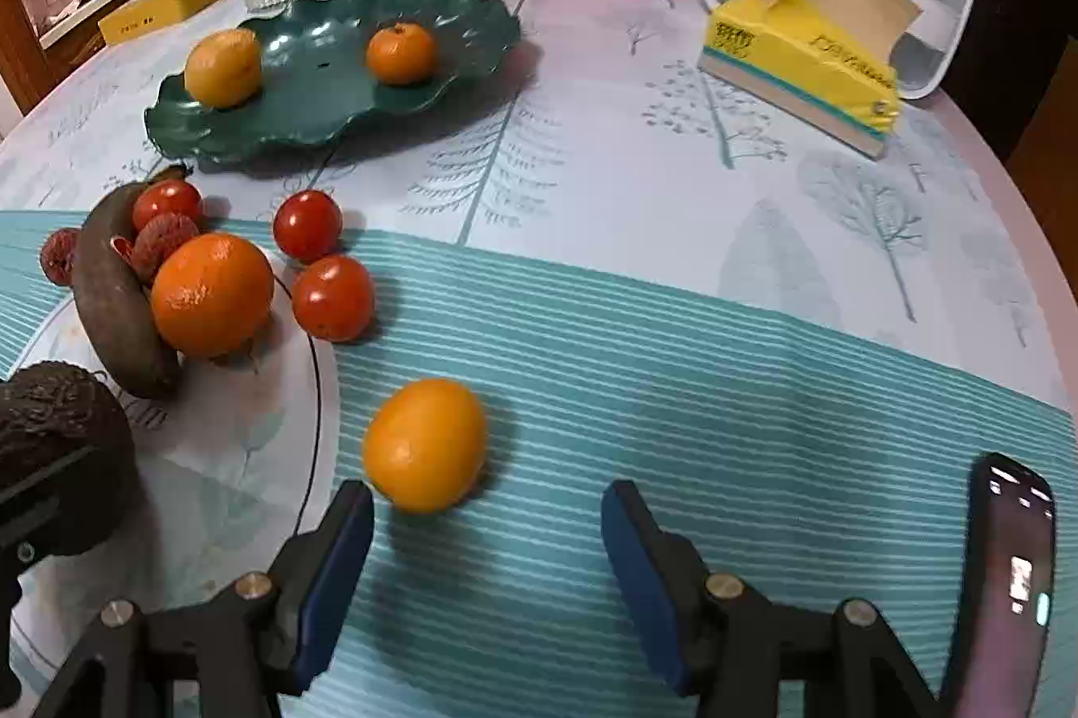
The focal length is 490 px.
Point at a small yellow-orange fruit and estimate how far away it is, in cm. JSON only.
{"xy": [424, 443], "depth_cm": 11.7}
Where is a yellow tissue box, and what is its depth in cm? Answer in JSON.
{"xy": [797, 50], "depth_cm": 20.5}
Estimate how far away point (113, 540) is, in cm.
12.8
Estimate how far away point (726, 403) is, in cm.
14.8
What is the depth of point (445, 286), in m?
0.17
